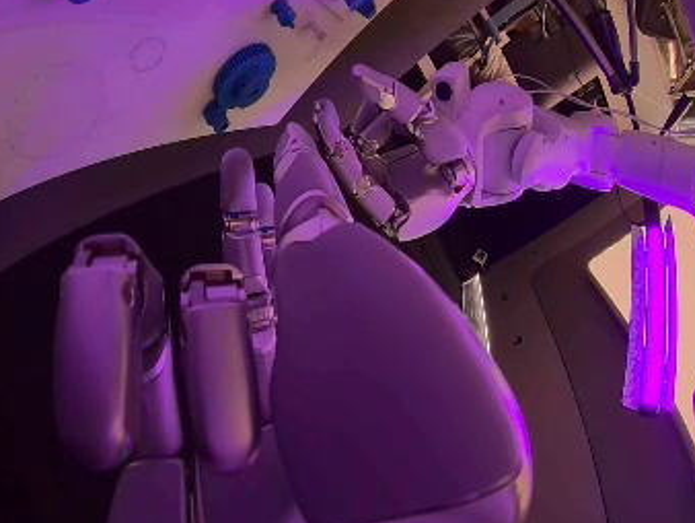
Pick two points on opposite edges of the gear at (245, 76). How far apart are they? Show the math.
Physical size ≈ 5.8 cm
Endpoints: (217, 105), (270, 52)
Size in pixels = √((270 - 217)² + (105 - 52)²) = 75 px
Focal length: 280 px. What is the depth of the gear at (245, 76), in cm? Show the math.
Distance from the camera = focal length × physical size / size in pixels = 280 × 5.8 / 75 = 21.7 cm
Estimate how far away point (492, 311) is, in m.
2.31
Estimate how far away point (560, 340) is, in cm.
171.0
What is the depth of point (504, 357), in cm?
192.8
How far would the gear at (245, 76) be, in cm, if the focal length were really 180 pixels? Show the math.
Distance from the camera = focal length × physical size / size in pixels = 180 × 5.8 / 75 = 13.9 cm
